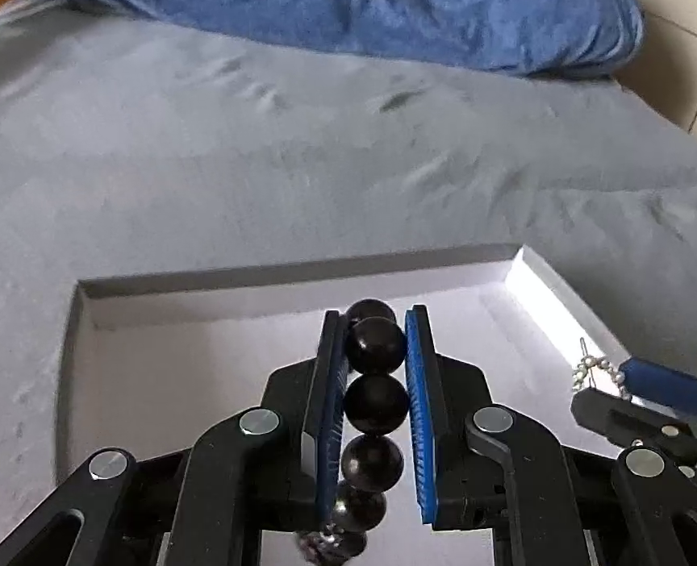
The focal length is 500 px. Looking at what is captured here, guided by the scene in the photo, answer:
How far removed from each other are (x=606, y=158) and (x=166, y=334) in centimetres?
59.1

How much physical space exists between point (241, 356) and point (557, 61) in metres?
0.866

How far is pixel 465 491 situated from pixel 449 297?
0.264 m

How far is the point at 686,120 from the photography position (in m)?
1.262

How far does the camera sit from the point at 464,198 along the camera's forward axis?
448 millimetres

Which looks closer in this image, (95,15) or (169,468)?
(169,468)

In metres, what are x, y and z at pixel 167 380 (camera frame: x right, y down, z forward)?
(-0.094, 0.053, 0.246)

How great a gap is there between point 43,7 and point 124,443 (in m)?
0.767

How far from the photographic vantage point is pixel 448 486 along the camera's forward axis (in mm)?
71

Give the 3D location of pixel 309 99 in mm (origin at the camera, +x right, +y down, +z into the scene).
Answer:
(-48, -217, 562)

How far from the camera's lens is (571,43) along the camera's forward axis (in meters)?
0.811

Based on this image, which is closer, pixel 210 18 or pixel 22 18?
pixel 22 18

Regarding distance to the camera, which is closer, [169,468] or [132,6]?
[169,468]

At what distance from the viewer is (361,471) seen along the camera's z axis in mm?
104

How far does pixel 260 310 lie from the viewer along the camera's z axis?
0.942 ft

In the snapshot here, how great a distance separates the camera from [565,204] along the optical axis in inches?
18.76

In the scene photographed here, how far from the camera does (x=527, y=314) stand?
326 millimetres

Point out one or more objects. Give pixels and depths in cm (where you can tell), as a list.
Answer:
- tray (297,277): 28.3 cm
- hair clip (593,364)
- black bead bracelet (376,401)
